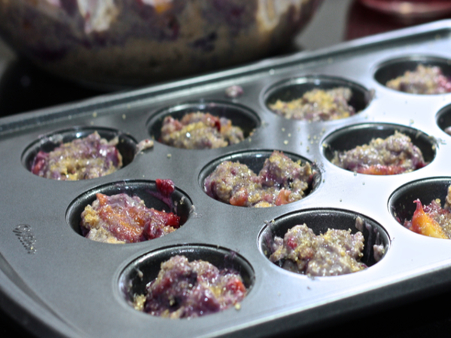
What's the spatial distance between the reddish fruit piece at (425, 223) and the muffin tin cup at (193, 252)?
13.0 cm
Tell which of the reddish fruit piece at (425, 223) and the muffin tin cup at (193, 252) is physically bigger.
the muffin tin cup
camera to the reddish fruit piece at (425, 223) distance pls
56.0 cm
what depth is the muffin tin cup at (193, 252) at
53.3 cm
